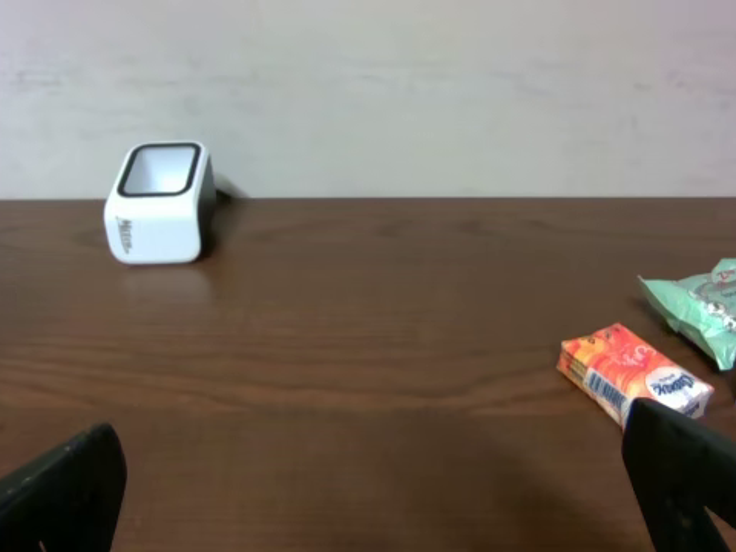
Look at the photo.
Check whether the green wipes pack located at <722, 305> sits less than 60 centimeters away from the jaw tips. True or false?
true
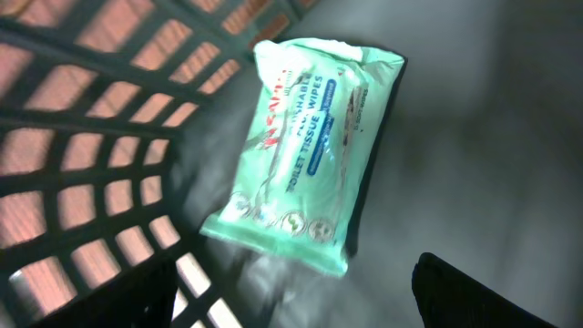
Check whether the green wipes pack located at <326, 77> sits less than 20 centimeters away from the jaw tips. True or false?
true
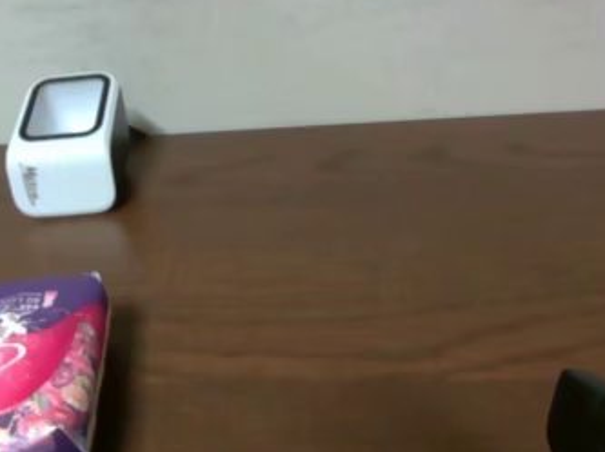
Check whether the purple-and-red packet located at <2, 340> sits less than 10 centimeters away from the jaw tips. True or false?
false
